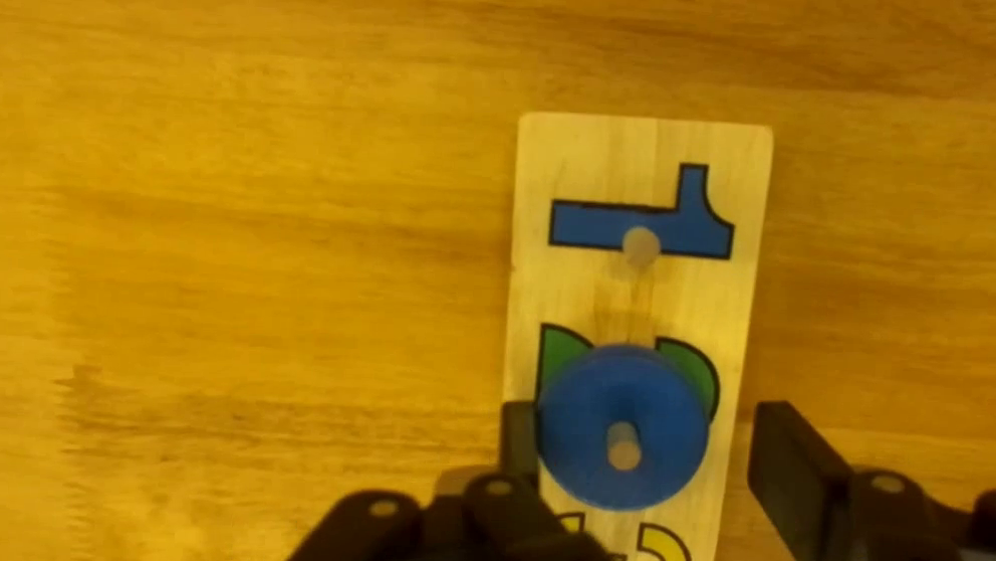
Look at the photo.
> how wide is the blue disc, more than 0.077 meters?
no
